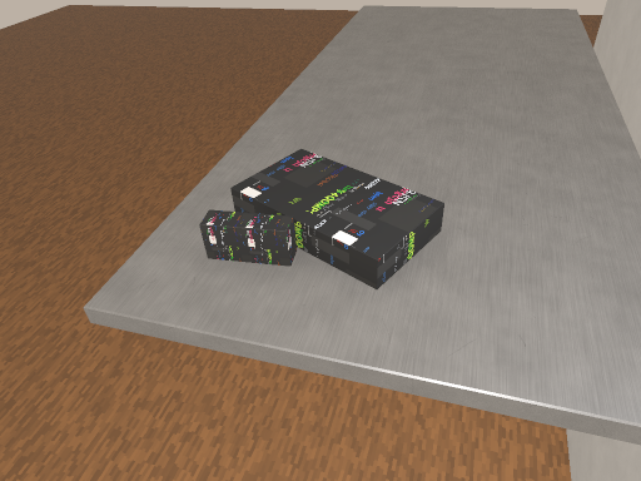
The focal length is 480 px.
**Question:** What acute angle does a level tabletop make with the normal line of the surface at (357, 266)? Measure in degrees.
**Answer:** 0°

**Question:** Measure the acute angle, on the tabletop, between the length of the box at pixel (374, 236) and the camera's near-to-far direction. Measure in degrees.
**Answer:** 46°

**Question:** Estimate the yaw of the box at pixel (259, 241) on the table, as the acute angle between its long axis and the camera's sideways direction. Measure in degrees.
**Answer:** 11°

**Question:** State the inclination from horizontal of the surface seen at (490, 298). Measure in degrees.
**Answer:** 0°

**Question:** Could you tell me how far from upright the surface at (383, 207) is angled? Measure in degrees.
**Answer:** 90°

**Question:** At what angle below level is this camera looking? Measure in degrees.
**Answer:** 38°

